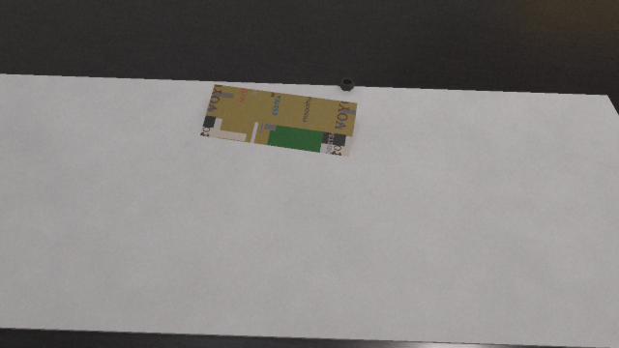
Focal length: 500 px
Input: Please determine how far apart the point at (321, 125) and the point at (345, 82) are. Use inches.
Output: 3.0
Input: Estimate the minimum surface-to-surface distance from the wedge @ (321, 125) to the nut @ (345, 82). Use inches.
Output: 1.5
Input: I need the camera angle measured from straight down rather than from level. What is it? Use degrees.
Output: 41
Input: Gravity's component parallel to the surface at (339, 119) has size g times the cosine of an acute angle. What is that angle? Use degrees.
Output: 71
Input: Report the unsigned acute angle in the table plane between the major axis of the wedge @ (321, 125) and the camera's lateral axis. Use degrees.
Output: 10
